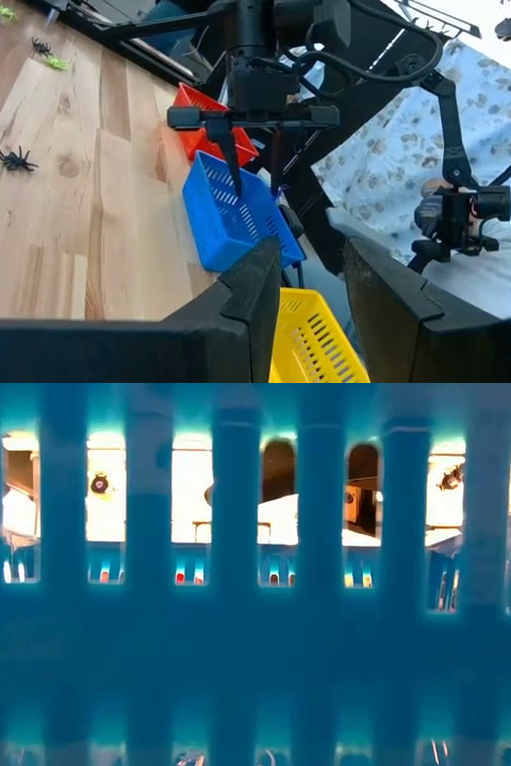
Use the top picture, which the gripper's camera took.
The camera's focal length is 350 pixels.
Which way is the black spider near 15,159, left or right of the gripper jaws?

The black spider near 15,159? left.

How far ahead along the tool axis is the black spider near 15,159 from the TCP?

7.7 inches along the approach axis.

